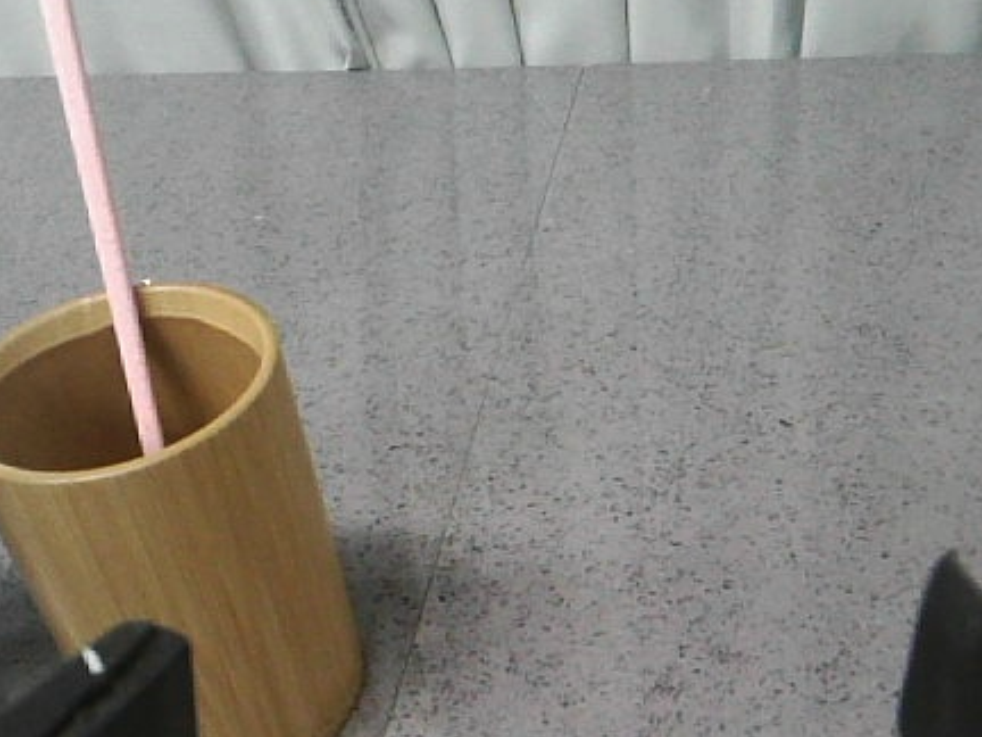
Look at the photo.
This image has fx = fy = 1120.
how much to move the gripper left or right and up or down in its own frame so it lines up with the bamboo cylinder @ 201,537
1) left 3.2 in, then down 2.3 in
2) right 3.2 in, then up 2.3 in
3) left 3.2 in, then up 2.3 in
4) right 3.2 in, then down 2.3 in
1
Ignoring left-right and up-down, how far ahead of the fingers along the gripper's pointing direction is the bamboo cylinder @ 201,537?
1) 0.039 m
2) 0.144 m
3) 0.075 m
2
